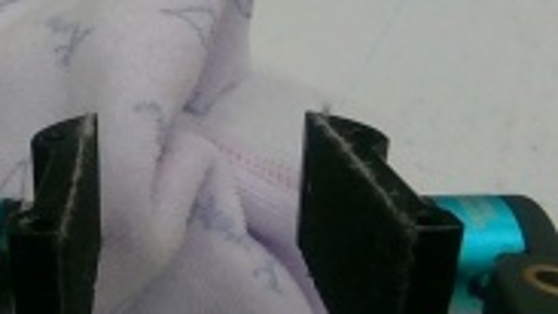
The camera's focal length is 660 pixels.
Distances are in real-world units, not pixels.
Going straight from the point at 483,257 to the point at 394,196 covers 12 mm.
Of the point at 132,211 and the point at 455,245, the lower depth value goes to the point at 455,245.
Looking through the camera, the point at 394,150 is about 237 mm away.
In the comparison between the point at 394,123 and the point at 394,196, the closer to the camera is the point at 394,196.
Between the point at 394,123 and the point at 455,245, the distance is 171 mm.
